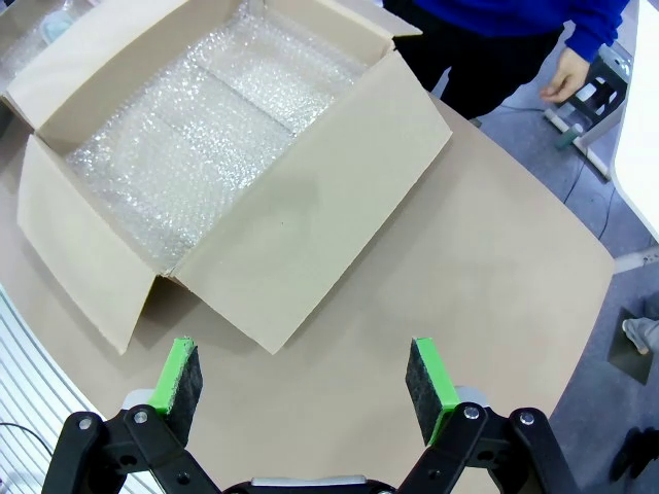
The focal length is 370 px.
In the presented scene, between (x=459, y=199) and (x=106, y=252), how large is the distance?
40.7 centimetres

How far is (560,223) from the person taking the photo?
0.467 meters

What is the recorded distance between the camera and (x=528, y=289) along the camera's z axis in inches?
17.14

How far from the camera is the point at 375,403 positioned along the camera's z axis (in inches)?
15.07

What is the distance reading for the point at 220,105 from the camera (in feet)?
1.433

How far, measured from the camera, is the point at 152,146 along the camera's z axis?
41.7cm

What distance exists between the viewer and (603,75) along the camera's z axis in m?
1.337

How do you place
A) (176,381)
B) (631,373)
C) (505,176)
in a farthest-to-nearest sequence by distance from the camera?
1. (631,373)
2. (505,176)
3. (176,381)

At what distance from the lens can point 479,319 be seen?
0.418 metres

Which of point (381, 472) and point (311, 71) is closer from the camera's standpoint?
point (381, 472)

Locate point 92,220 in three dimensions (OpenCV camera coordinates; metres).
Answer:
(-0.223, -0.031, 0.298)

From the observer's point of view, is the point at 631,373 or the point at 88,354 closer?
the point at 88,354

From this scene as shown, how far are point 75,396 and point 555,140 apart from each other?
2065mm

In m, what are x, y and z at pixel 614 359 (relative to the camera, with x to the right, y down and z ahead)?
(1.351, 0.503, 1.350)

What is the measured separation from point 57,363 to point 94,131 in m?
0.295

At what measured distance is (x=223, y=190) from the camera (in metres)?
0.411

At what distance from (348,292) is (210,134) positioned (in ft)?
0.833

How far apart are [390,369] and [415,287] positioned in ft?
0.321

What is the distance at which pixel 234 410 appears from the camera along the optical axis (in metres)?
0.365

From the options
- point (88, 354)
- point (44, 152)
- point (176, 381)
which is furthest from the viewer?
point (88, 354)

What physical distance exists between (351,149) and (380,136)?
43mm

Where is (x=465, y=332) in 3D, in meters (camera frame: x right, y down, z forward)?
(0.160, 0.093, 0.412)

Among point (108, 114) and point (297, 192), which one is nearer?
point (297, 192)
